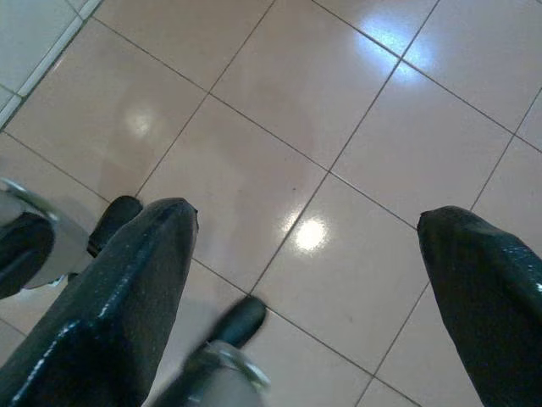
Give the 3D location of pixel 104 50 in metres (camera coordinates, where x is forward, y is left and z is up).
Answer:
(0.688, 0.336, 0.294)

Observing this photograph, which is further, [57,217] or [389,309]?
[389,309]

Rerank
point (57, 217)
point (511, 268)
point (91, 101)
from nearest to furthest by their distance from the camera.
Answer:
point (511, 268) → point (57, 217) → point (91, 101)

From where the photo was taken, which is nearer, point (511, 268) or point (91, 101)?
point (511, 268)

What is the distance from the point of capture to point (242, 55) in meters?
0.713

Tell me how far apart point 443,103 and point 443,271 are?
0.775 metres

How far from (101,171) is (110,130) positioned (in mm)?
84

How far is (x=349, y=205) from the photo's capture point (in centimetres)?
71.0

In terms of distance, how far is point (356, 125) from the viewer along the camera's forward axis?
72.8cm

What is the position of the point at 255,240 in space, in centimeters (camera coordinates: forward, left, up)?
(68.5, 3.5, -8.3)

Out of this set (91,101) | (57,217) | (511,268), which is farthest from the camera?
(91,101)

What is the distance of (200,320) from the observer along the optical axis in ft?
2.179

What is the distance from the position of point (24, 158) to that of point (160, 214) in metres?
0.745

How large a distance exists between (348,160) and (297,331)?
358 millimetres

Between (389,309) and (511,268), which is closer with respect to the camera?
(511,268)

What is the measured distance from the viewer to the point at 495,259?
2.68 inches

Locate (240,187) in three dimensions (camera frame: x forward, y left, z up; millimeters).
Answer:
(690, 64, 21)

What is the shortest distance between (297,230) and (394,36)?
0.470m

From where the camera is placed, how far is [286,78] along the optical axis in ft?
2.361

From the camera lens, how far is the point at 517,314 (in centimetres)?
6.1

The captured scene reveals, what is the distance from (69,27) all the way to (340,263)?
71.4cm

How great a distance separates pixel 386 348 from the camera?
2.259 ft

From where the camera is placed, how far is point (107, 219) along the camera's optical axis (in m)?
0.666
